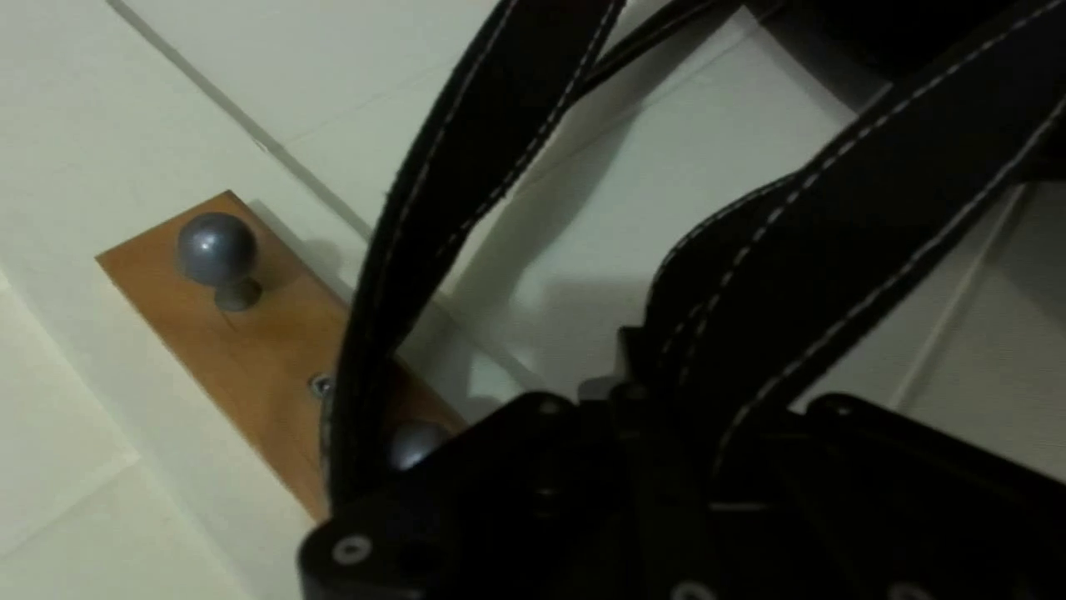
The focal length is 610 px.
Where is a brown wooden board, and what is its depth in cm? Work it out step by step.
Location: (258, 357)
Edges: (205, 391), (328, 287)
Apparent span = √((328 − 205)² + (391 − 287)²) = 161 px
Real span ≈ 4.4 cm
Depth = focal length × real span ÷ apparent span = 610 × 4.4 ÷ 161 = 16.7 cm
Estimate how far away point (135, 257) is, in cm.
18.1
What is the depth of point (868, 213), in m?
0.10
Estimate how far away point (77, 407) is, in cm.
19.3
